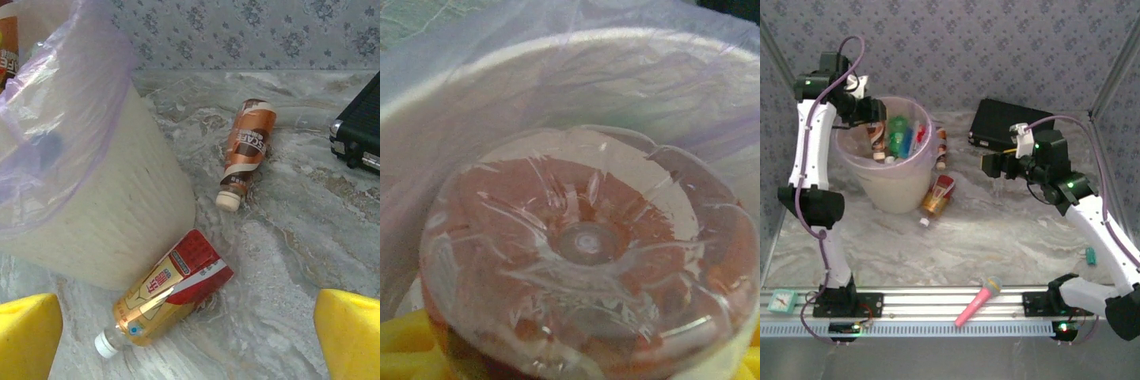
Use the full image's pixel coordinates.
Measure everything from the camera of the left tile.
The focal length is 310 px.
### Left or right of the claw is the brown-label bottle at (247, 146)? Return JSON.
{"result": "right"}

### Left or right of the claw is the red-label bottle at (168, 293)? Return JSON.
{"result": "left"}

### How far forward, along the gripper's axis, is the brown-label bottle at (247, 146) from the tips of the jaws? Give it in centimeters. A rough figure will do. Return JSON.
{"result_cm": 34}

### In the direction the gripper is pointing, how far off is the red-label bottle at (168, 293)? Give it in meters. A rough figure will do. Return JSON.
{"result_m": 0.19}

